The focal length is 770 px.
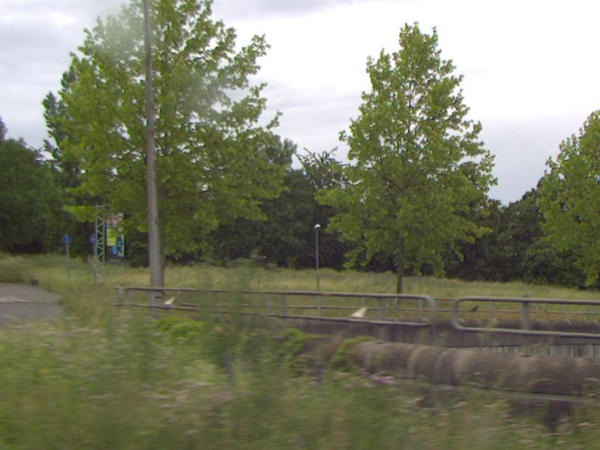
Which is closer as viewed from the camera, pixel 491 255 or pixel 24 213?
pixel 24 213

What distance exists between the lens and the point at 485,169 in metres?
36.0

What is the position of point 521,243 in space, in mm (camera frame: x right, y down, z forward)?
(20318, 1564, 69518)

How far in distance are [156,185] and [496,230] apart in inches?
2107

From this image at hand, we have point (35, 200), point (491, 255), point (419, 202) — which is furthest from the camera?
point (491, 255)

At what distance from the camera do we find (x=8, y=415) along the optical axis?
20.8ft

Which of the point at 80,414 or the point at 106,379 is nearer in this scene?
the point at 80,414

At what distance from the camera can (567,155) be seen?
4432 centimetres

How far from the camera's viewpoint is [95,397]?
219 inches

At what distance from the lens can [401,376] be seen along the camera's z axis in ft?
20.3

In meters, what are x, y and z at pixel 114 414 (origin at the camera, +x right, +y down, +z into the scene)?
(-1.29, 1.27, 5.36)

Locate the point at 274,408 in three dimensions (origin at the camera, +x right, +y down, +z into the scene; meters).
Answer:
(-0.17, 1.20, 5.17)

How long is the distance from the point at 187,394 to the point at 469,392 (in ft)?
6.67

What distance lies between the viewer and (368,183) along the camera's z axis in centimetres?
3561

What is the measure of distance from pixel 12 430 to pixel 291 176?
60.3 meters

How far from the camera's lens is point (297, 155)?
73.4m

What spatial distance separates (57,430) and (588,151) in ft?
139

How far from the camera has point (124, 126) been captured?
28869mm

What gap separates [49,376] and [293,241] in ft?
195

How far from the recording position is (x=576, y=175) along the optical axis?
47.3 meters

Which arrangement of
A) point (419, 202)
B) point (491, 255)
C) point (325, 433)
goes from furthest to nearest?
point (491, 255) → point (419, 202) → point (325, 433)

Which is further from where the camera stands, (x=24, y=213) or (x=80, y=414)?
(x=24, y=213)

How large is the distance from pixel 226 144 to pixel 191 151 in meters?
2.96
